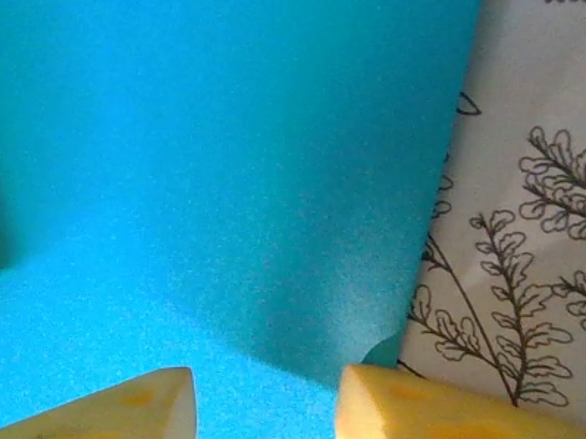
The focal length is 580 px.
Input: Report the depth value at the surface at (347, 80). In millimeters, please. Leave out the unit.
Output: 77
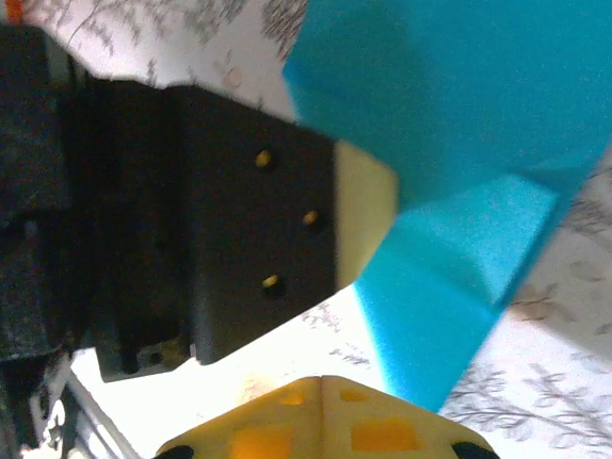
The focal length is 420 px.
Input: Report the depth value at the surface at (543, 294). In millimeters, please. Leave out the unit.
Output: 105
